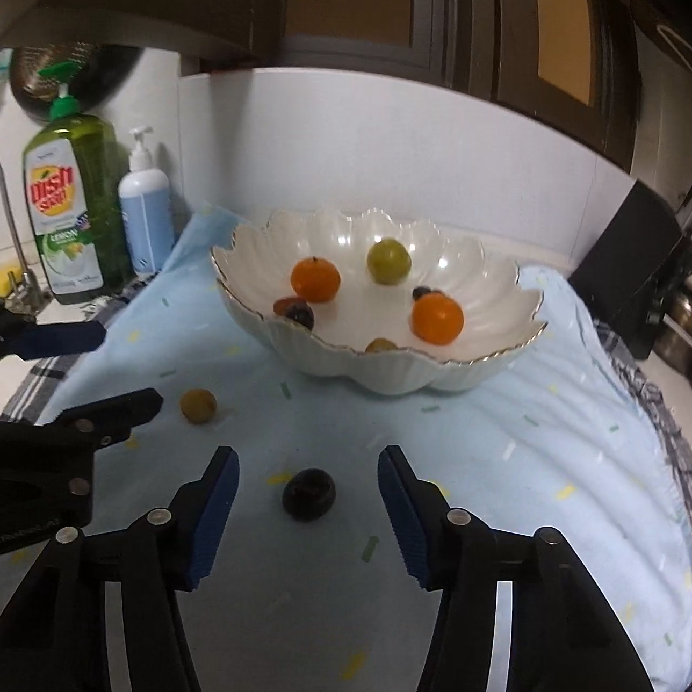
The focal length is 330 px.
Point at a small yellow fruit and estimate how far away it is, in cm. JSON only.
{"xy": [197, 404], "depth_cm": 19.9}
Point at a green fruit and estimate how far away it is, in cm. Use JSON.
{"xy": [388, 261], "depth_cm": 32.4}
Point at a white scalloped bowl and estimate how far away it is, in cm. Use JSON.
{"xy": [502, 324], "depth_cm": 25.2}
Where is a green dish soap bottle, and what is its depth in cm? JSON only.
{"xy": [72, 171], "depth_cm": 22.8}
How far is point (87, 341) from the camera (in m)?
0.155
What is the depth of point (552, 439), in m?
0.197
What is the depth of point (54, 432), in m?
0.088
